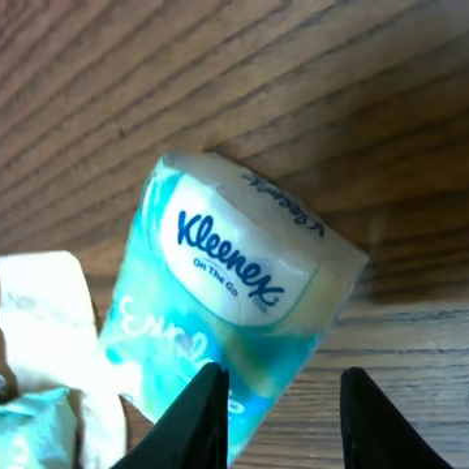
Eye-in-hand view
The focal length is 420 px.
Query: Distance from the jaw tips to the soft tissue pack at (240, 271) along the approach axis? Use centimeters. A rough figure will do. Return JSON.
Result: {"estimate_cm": 1}
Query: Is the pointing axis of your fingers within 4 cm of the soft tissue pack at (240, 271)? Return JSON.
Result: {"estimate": true}
